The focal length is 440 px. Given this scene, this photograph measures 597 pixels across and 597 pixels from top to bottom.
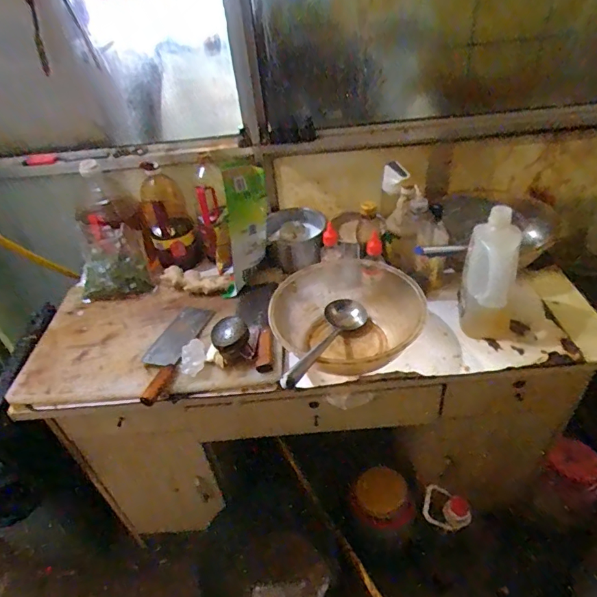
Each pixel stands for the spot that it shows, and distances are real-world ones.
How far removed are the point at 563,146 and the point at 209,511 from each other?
4.312ft

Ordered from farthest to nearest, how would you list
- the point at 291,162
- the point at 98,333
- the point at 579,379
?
the point at 291,162, the point at 98,333, the point at 579,379

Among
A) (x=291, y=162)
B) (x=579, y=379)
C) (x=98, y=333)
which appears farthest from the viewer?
(x=291, y=162)

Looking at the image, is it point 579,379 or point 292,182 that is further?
point 292,182

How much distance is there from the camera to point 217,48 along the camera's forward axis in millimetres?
1020

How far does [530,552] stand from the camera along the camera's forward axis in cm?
117.5

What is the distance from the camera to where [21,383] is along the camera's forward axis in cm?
88.6

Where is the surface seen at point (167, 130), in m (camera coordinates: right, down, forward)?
(-0.392, -0.502, 1.308)

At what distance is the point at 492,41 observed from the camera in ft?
3.29

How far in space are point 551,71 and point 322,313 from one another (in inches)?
29.65

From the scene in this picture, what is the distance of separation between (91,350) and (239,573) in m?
0.76

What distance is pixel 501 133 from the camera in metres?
1.08

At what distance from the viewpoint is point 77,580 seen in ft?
4.49

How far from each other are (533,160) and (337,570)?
3.998 feet

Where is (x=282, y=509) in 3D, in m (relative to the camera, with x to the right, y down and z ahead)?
(-0.045, 0.597, 1.241)

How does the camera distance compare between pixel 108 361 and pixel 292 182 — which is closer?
pixel 108 361

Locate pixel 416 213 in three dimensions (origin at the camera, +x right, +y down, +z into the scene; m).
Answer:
(0.235, -0.170, 0.875)

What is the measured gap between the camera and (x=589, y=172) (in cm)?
112.6

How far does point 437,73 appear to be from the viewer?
1.09 metres

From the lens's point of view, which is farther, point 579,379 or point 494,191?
point 494,191

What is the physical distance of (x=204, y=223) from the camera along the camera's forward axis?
1.10 m

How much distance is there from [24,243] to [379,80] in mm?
992

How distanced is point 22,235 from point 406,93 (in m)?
1.06
